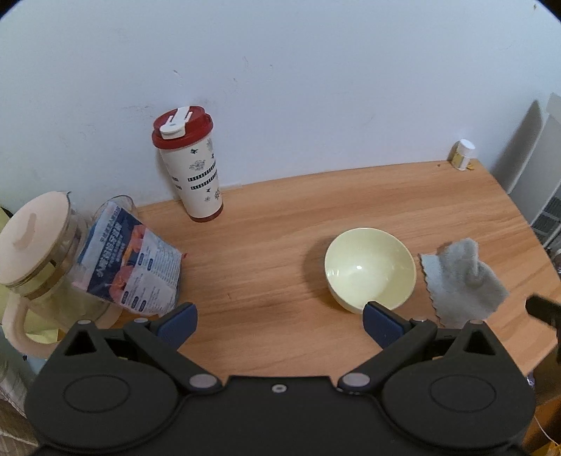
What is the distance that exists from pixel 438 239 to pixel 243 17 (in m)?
0.455

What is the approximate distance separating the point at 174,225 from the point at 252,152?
188 millimetres

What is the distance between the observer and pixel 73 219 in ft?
0.823

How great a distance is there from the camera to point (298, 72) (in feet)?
1.083

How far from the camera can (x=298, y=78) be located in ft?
1.110

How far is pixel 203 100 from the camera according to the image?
33.7 centimetres

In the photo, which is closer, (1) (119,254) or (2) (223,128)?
(1) (119,254)

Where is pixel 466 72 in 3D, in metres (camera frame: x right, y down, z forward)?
(0.360, -0.324, 0.332)

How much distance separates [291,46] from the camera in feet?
0.963

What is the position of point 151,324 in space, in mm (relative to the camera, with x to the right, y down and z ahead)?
(-51, 34, 91)

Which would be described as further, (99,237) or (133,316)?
(133,316)

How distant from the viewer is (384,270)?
0.334 meters

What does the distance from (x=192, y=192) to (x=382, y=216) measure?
0.316m

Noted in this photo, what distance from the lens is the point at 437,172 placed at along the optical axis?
0.500m

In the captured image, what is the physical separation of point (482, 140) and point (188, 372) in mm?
739

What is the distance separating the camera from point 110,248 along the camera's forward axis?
0.278 meters

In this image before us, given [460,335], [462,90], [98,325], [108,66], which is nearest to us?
[460,335]

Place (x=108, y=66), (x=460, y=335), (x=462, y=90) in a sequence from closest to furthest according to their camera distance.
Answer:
(x=460, y=335) → (x=108, y=66) → (x=462, y=90)

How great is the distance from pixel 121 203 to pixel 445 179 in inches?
24.85

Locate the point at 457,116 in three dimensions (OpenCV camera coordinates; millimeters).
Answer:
(379, -263, 423)

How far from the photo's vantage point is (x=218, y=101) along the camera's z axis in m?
0.345

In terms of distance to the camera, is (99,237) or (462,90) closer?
(99,237)

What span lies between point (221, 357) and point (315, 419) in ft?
0.964
